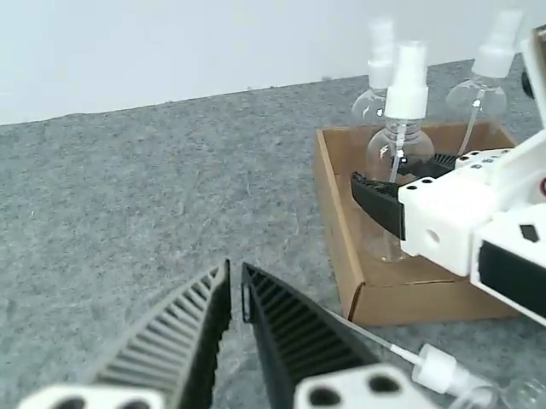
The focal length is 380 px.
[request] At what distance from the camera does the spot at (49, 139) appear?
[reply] 466 mm
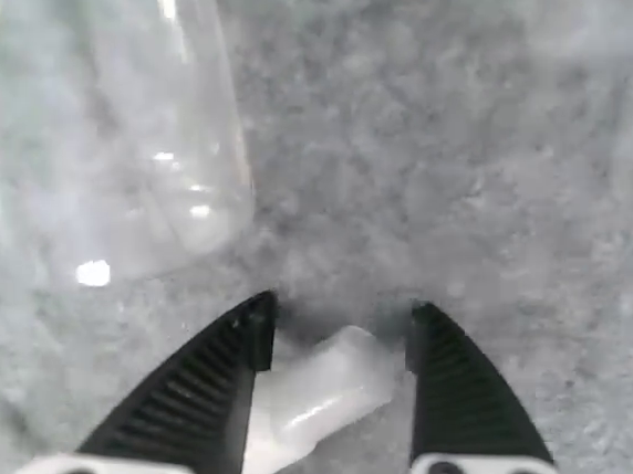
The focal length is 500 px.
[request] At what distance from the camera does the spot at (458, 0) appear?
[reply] 110 mm
